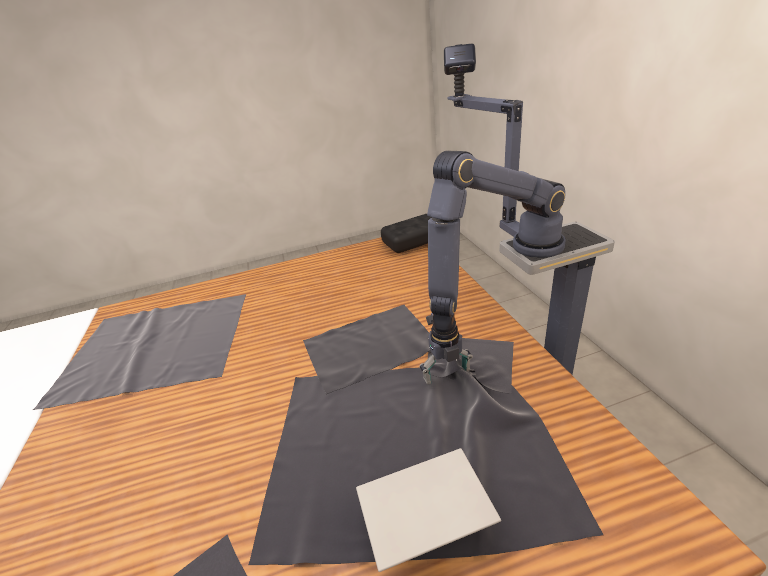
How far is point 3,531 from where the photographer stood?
84.7cm

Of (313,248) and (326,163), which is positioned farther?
(313,248)

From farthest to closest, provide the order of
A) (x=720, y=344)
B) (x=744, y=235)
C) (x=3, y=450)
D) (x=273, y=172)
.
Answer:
(x=273, y=172)
(x=720, y=344)
(x=744, y=235)
(x=3, y=450)

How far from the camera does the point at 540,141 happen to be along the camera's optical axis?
2.11m

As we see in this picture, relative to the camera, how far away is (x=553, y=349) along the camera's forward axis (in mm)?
1298

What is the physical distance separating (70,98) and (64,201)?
27.69 inches

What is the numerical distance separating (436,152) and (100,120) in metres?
2.48

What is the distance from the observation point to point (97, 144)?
2.70 metres

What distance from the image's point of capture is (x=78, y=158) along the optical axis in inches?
106.40

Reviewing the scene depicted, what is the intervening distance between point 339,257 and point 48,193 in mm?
2431

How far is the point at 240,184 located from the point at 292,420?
2548mm

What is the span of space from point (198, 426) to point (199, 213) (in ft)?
8.16

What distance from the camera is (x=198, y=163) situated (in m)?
2.94

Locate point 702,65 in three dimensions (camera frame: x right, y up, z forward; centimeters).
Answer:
(102.1, 71.3, 127.2)

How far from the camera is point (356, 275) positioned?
1.56m

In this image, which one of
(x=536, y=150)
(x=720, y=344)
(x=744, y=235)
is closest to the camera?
(x=744, y=235)

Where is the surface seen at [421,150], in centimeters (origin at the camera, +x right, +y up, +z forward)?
(32.1, 117.9, 340.3)

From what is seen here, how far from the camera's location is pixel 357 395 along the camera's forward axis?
3.424 ft

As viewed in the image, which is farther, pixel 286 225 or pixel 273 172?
pixel 286 225

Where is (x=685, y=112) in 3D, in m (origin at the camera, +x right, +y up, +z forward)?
(1.034, 0.602, 1.361)

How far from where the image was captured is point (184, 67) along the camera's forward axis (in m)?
2.63

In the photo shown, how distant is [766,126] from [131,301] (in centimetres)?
224.2

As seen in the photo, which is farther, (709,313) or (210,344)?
(709,313)
